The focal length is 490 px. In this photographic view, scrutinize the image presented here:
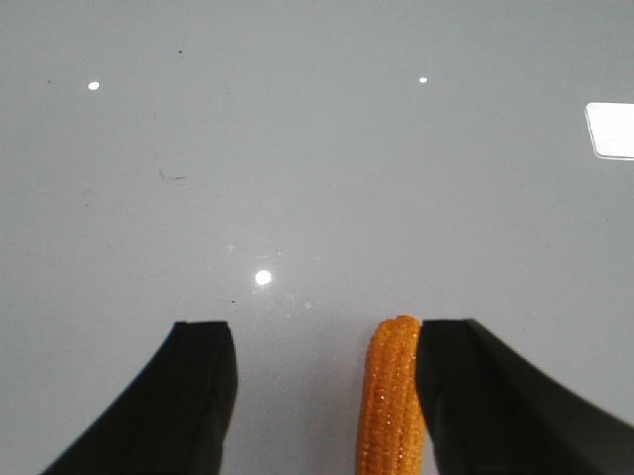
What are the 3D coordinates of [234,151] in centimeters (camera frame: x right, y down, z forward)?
(-8.4, -7.9, 51.7)

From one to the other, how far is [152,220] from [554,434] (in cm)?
44.3

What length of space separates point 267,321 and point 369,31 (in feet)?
1.375

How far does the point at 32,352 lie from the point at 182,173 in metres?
0.211

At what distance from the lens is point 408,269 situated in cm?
41.6

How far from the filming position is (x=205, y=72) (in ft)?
1.980

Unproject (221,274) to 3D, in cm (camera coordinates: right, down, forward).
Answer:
(-8.1, 4.2, 42.6)

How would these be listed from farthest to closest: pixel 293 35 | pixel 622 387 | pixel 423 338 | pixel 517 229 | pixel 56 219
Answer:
pixel 293 35, pixel 56 219, pixel 517 229, pixel 622 387, pixel 423 338

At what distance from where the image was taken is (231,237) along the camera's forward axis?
449mm

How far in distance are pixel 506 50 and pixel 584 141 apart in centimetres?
16.2

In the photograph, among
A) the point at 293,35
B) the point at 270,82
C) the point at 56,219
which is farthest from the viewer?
the point at 293,35

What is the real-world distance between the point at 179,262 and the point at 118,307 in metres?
0.062

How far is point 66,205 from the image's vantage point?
1.601 feet

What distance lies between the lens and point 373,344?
0.338 metres

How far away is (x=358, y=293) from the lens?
405mm

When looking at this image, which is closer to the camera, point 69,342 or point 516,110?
point 69,342

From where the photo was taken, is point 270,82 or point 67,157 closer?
point 67,157

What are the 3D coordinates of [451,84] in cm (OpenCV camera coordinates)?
(15.6, -16.1, 55.7)

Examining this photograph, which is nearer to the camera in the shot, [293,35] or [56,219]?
[56,219]

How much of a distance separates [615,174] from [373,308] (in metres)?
0.270

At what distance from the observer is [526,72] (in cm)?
56.0

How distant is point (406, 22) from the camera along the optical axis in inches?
25.13

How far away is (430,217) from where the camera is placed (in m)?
0.447
